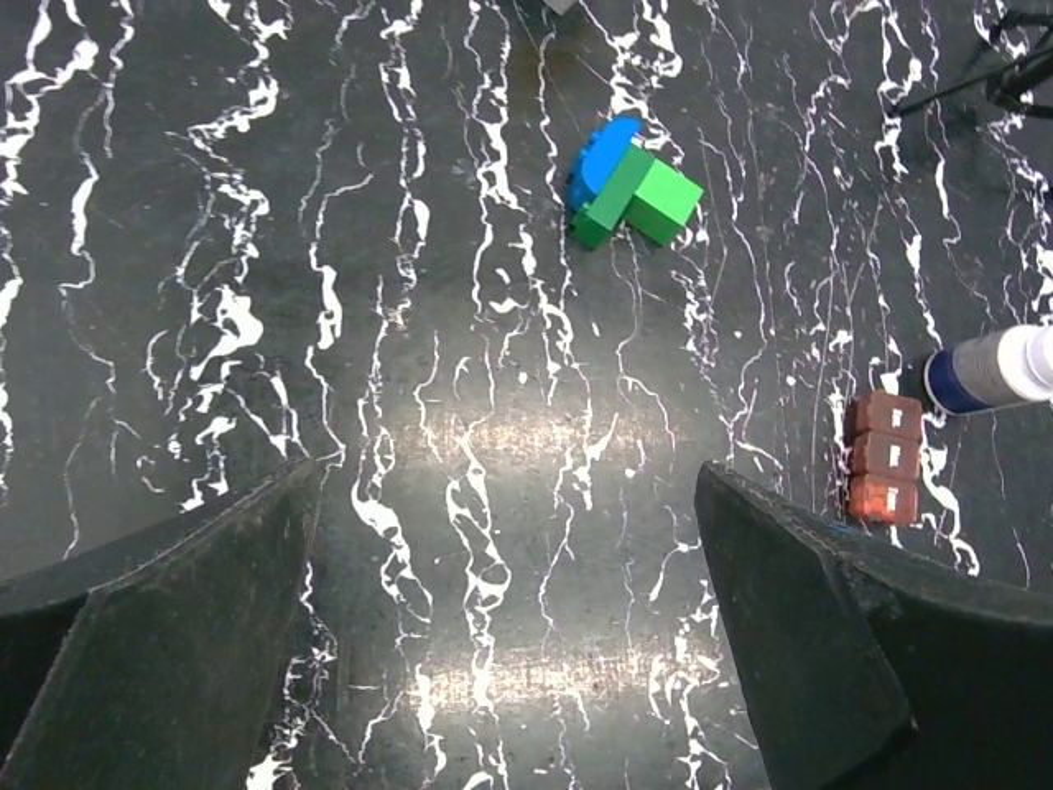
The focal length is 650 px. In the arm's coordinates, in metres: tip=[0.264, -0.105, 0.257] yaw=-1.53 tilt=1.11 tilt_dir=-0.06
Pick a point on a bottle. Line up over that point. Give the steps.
Bottle: pixel (1004, 369)
Going straight down, the gripper lands at: (423, 520)
Gap right in the picture: about 0.356 m
Gap up in the picture: about 0.096 m
Picture right, in the arm's axes = (cos(yaw), sin(yaw)) = (cos(-1.53), sin(-1.53)) = (0.041, -0.999)
Picture up, in the arm's axes = (-sin(yaw), cos(yaw)) = (0.999, 0.041)
Move = gap right * picture right + gap up * picture up = 0.356 * (0.041, -0.999) + 0.096 * (0.999, 0.041) = (0.111, -0.352) m
Goal = tip + move = (0.264, -0.105) + (0.111, -0.352) = (0.375, -0.457) m
Length of the move = sqrt(0.111^2 + (-0.352)^2) = 0.369 m
Lined up to begin with (within 0.02 m)? 0.369 >= 0.02, so no
